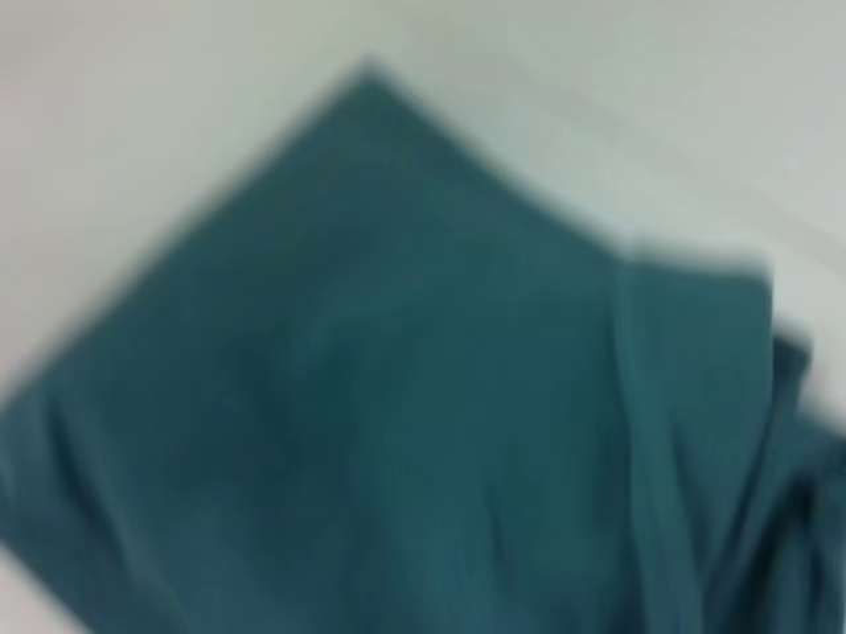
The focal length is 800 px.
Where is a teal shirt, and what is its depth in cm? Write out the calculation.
Location: (391, 406)
Endpoints: (60, 356), (805, 356)
Size in pixels = 805 - 60 = 745 px
Real size: about 31.9 cm
Distance = focal length * real size / size in pixels = 800 * 31.9 / 745 = 34.3 cm
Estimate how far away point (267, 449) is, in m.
0.322
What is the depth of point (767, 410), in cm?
33.7
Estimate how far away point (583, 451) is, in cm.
32.4
